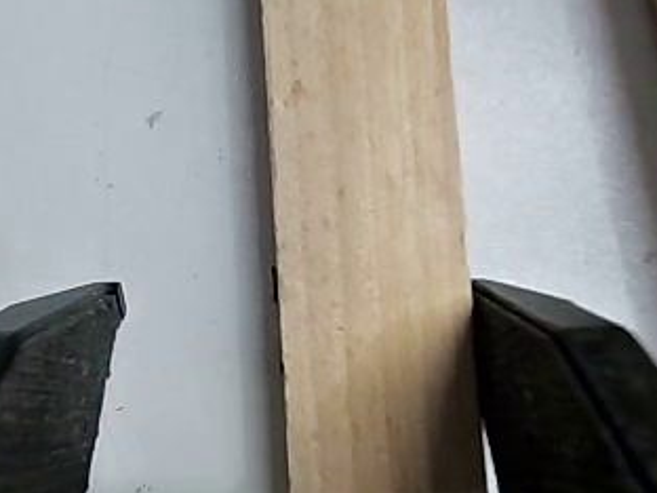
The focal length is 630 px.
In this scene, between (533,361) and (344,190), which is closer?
(533,361)

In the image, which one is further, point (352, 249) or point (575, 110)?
point (575, 110)

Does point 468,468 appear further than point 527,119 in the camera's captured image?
No

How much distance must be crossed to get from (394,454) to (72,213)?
0.229 ft

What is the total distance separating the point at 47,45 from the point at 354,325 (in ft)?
0.261

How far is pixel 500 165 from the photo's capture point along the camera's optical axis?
120 mm

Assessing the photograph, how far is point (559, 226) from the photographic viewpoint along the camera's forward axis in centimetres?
11.9

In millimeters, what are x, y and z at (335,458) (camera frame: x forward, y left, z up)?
(92, -1, -30)

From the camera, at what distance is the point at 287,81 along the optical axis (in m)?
0.100

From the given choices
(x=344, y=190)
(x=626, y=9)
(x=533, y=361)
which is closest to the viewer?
(x=533, y=361)

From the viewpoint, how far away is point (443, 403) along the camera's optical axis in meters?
0.093

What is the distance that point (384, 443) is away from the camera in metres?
0.092

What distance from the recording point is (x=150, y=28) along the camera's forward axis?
0.119 meters

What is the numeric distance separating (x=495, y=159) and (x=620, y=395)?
6.2 centimetres

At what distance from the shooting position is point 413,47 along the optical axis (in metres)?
0.101

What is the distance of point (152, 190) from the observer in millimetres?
114

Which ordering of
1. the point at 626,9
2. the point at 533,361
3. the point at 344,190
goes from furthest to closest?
the point at 626,9, the point at 344,190, the point at 533,361

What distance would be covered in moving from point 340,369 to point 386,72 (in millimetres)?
46

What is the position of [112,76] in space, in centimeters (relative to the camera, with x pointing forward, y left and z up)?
(11.7, 4.1, 3.2)

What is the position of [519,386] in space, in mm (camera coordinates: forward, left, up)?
(80, -23, -17)

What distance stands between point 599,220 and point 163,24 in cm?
8.8

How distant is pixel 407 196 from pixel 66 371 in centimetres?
5.4

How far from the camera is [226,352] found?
0.361ft
